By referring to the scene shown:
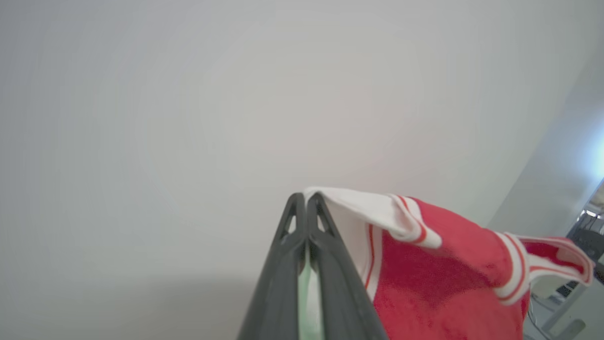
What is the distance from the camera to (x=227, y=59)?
20.4cm

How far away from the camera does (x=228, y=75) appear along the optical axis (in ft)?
0.68

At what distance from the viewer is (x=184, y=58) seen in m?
0.19

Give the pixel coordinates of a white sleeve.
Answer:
[358,204]

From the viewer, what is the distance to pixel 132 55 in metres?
0.18
